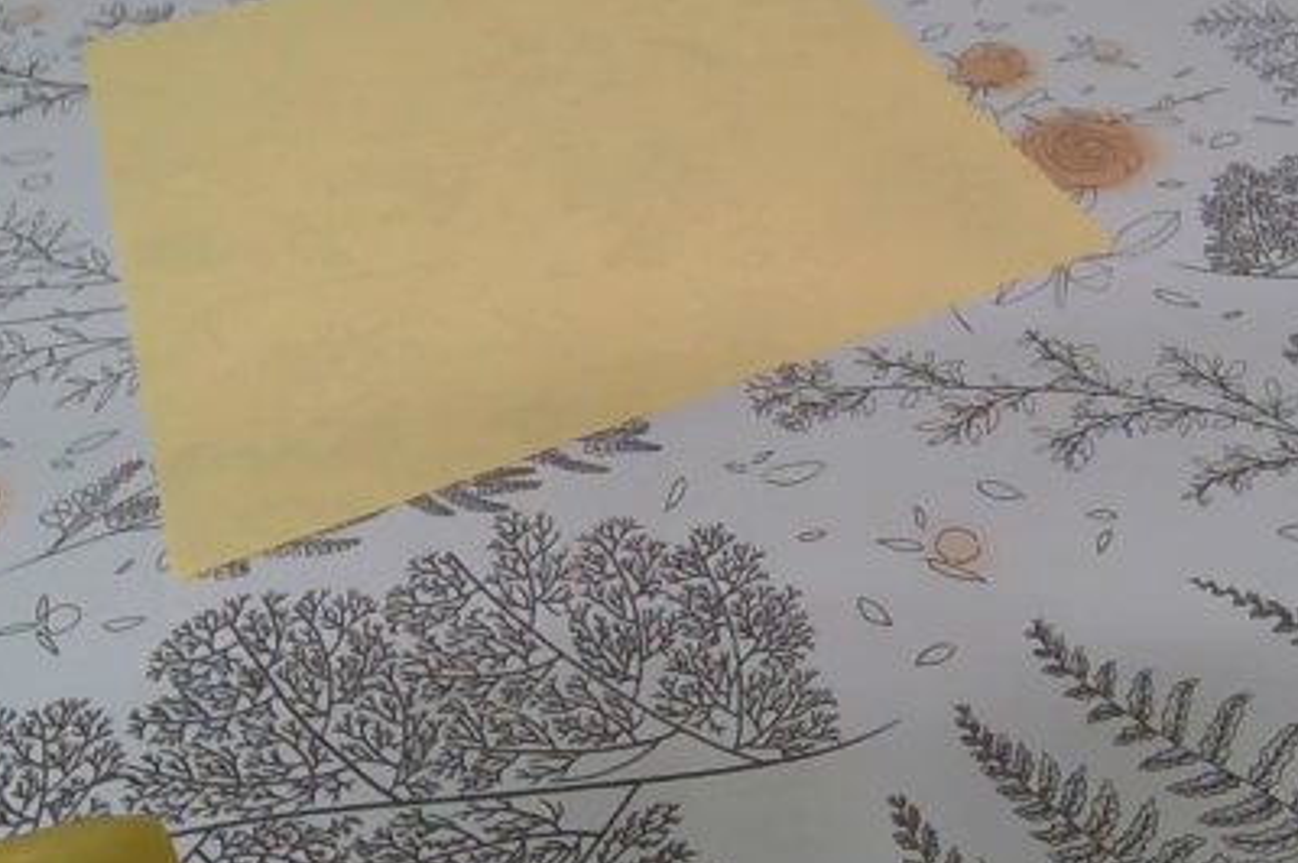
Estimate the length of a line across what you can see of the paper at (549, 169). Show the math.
Actual span ≈ 19.0 cm
Opposite edges: (130, 314), (910, 46)
Span in pixels = √((910 − 130)² + (314 − 46)²) = 825 px
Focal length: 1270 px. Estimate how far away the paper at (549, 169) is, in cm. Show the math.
Depth = focal length × actual span ÷ span in pixels = 1270 × 19.0 ÷ 825 = 29.2 cm
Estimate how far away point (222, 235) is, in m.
0.273
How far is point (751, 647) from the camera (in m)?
0.202
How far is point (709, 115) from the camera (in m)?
0.301
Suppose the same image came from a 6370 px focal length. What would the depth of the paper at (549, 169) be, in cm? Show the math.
Depth = focal length × actual span ÷ span in pixels = 6370 × 19.0 ÷ 825 = 146.7 cm
